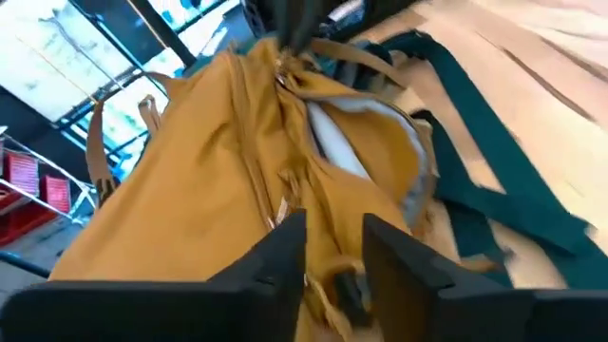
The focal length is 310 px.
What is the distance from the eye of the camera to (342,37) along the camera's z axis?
50.5cm

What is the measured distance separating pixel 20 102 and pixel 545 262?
3.957 m

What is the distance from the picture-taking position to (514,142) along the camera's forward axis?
26.1 centimetres

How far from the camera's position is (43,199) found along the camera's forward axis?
2.952 metres

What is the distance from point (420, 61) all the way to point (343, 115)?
23.0 centimetres

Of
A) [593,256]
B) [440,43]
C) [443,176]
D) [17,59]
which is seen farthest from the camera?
[17,59]

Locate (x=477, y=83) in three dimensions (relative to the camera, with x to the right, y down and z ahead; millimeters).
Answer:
(183, -97, 327)

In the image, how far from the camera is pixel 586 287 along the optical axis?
17.8 cm

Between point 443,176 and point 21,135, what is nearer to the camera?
point 443,176

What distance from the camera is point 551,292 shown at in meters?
0.035

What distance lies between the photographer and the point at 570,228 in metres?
0.199

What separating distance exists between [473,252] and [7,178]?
150.64 inches

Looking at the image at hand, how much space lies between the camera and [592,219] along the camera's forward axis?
19.8 cm

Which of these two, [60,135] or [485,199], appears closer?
[485,199]

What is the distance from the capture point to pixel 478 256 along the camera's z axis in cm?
21.8

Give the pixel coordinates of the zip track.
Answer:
(255, 171)

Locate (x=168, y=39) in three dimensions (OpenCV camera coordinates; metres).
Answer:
(-0.523, -0.509, 1.154)

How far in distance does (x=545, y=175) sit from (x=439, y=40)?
0.259 meters
